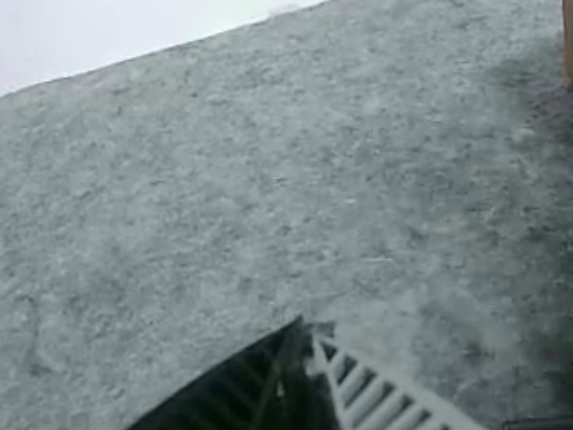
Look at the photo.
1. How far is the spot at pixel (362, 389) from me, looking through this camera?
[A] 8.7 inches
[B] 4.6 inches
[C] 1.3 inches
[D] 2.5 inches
B
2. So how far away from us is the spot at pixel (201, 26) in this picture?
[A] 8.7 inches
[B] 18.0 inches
B
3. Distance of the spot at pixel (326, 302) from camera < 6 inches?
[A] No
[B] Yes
A
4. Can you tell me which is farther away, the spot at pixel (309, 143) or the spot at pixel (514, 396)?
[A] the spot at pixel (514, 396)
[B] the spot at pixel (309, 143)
B
